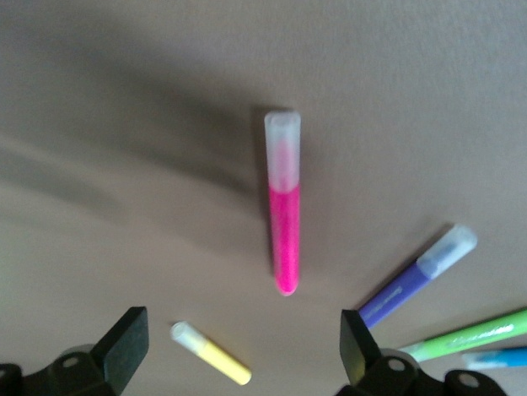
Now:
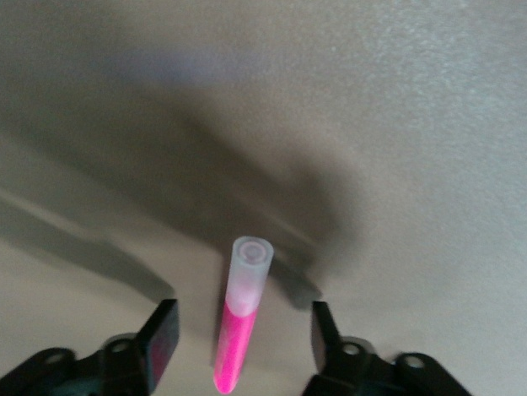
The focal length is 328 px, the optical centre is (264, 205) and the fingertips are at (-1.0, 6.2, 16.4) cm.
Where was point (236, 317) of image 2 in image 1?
[280, 196]
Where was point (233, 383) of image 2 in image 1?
[293, 281]
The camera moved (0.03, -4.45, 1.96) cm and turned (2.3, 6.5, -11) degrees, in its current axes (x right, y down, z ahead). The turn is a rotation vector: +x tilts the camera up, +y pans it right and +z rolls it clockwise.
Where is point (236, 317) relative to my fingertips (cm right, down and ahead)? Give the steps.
Same point in image 1: (280, 196)
Lens distortion: small
With the camera's turn undone = (280, 196) rotated by (-2.3, -6.5, 11) degrees = (243, 209)
Shift in y = 209 - 317 = -108 px
Pixels from centre = 209 - 205 = 4 px
Depth = (focal length × move down - pixels from centre × move ahead) / shift = (328 × (-4.45) - 4 × 1.96) / (-108) = (-1459.6 - 7.84) / (-108) = -1467.44 / (-108) = 13.6 cm
Right of the camera = (x - centre x) × depth / focal length = (236 - 264) × 13.6 / 328 = -1.2 cm
Down from the camera = (y - centre y) × depth / focal length = (317 - 205) × 13.6 / 328 = 4.6 cm
Offset = (right, down, depth) - fingertips = (-1.2, 4.6, 13.6) - (-1.0, 6.2, 16.4) = (-0.2, -1.6, -2.8) cm
Between the fingers? maybe
